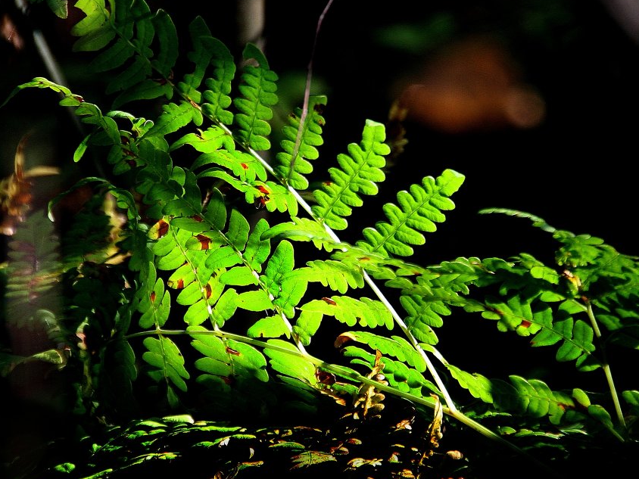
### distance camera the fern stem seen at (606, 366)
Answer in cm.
33.8 centimetres from the camera.

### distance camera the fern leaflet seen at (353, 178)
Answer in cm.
36.2 centimetres from the camera.

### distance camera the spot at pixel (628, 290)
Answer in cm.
33.3 centimetres from the camera.

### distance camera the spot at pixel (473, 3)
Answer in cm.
72.9 centimetres from the camera.

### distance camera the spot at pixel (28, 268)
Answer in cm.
38.6 centimetres from the camera.

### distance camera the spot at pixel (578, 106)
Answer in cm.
67.3 centimetres from the camera.

